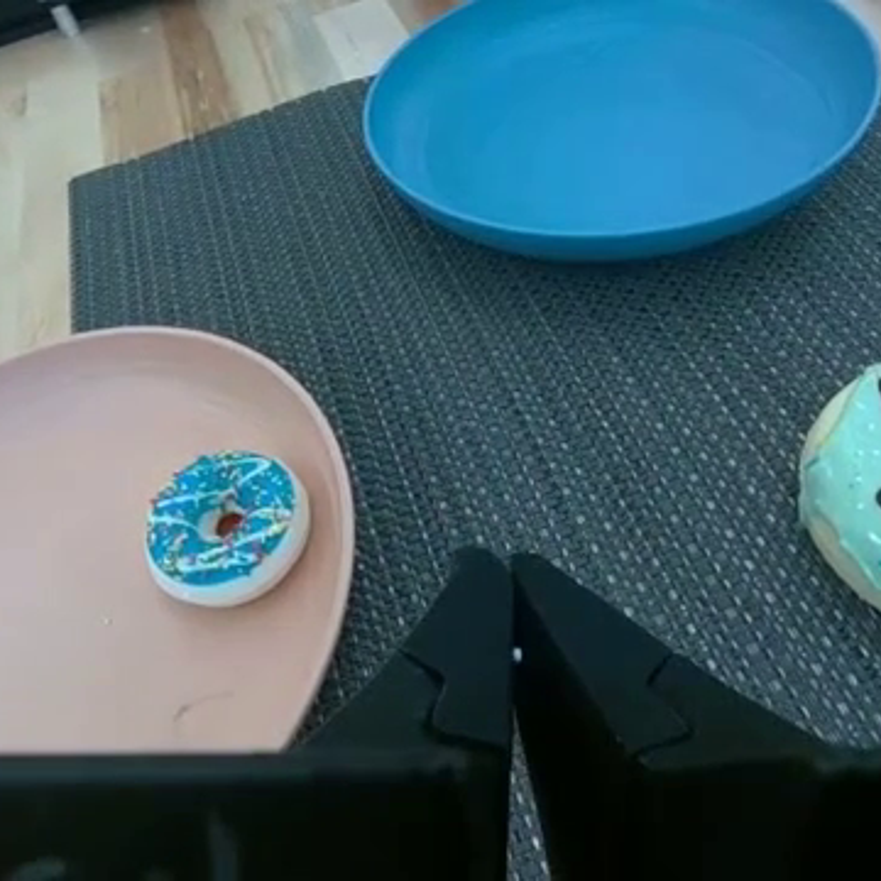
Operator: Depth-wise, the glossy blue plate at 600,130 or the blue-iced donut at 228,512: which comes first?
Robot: the blue-iced donut
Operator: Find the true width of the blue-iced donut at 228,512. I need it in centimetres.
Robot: about 4.7 centimetres
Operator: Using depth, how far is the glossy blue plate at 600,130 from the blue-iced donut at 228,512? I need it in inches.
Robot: about 9.0 inches
